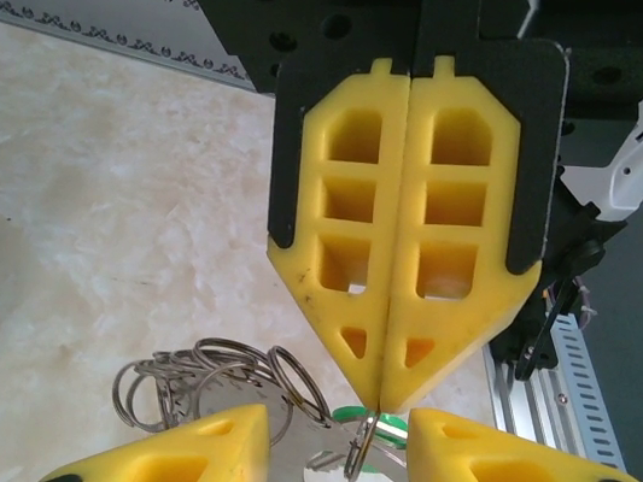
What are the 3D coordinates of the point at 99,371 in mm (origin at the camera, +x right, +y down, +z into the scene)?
(-164, 97, 351)

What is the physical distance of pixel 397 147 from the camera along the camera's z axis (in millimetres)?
86

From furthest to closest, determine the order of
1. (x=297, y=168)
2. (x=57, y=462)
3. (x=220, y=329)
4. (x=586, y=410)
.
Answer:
(x=586, y=410), (x=220, y=329), (x=57, y=462), (x=297, y=168)

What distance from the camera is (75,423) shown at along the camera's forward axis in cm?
32.5

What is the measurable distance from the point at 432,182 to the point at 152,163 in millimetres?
458

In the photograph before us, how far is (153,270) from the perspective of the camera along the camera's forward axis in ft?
1.366

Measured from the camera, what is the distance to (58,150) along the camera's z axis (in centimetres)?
47.2

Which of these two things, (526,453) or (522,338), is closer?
(526,453)

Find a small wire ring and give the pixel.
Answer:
(361, 445)

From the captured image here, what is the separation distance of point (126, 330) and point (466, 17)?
0.361m

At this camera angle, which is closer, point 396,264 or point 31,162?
point 396,264

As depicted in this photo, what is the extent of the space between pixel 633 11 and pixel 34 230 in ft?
1.448

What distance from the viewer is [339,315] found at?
0.293 feet

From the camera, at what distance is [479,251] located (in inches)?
3.22

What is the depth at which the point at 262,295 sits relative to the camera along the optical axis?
430 mm

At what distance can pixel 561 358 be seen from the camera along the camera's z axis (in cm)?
47.7

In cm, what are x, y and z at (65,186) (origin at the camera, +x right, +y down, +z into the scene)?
(-23.7, -5.1, 44.7)

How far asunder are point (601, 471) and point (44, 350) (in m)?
0.379

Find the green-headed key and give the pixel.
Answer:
[350,415]
